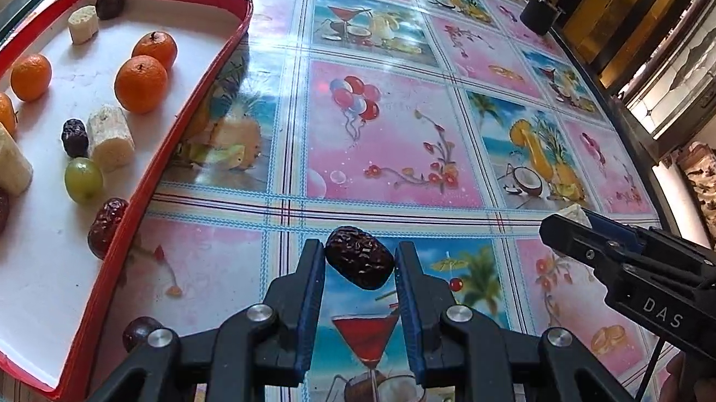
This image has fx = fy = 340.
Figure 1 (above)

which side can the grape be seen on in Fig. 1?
left
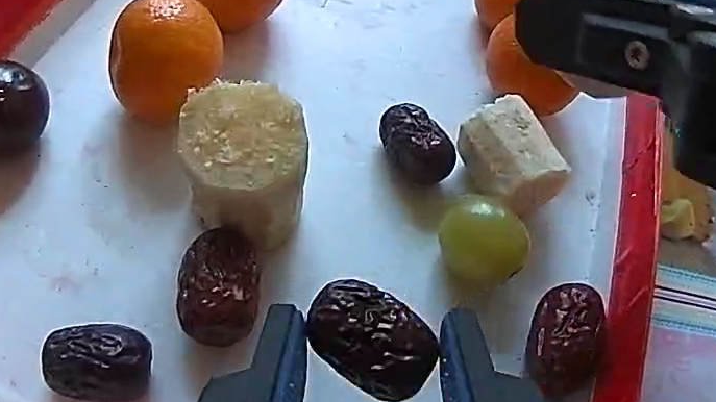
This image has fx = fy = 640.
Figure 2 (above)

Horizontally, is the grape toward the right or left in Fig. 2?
right
